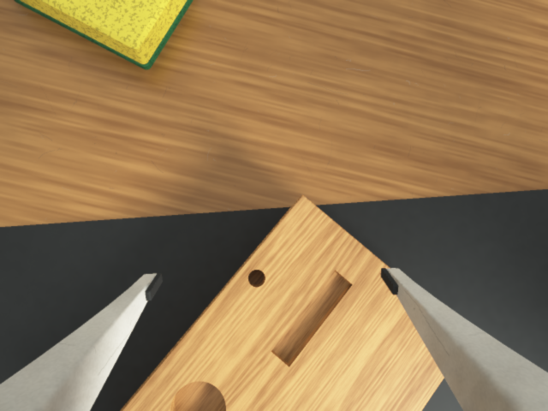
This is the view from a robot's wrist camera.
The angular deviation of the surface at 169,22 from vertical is 1 degree.
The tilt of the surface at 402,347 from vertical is 90 degrees.
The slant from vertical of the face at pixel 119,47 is 0 degrees.
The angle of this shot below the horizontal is 81 degrees.
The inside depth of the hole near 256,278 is 1.4cm.
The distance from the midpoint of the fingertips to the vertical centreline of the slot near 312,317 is 3.2cm.
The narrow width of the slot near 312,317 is 1.2cm.
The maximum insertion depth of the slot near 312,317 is 0.6cm.
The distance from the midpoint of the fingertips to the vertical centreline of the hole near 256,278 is 0.6cm.
